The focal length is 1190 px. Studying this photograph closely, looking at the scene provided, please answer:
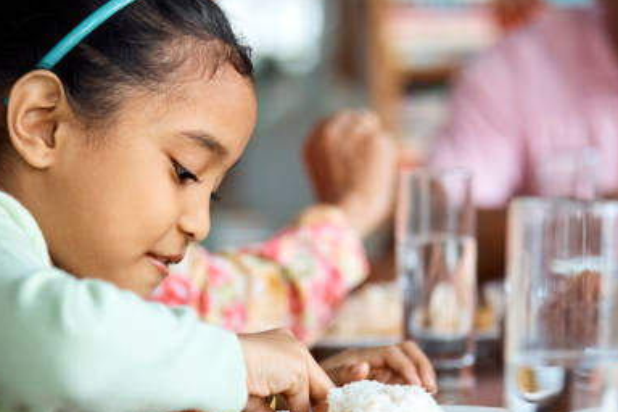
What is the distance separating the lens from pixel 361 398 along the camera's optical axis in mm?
932

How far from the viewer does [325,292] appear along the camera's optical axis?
175 centimetres

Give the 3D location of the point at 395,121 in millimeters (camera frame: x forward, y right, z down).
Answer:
(4661, 337, -330)

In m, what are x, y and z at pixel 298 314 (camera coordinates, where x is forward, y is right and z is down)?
(1.75, -0.02, 0.16)

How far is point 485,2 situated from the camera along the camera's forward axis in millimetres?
4585

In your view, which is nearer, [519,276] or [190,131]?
[519,276]

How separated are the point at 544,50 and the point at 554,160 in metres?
0.91

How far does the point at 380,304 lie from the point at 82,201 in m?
0.70

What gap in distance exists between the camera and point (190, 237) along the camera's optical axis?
121cm

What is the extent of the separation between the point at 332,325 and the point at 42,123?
68 cm

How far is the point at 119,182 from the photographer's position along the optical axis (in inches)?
45.2

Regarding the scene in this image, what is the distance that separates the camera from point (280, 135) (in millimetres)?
5766

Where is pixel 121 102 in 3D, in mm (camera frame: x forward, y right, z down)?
(1168, -182, -100)

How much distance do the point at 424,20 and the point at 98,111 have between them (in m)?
3.54

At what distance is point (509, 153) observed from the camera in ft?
10.1

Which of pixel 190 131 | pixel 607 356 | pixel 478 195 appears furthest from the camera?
pixel 478 195

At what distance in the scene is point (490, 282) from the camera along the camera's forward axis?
2.27 metres

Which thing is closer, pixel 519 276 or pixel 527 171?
pixel 519 276

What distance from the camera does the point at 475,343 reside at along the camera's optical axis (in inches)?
64.3

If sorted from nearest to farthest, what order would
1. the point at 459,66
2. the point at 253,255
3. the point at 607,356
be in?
the point at 607,356, the point at 253,255, the point at 459,66

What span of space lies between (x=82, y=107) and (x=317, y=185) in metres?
0.81

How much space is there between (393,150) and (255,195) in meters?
3.95

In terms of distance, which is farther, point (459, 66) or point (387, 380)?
point (459, 66)
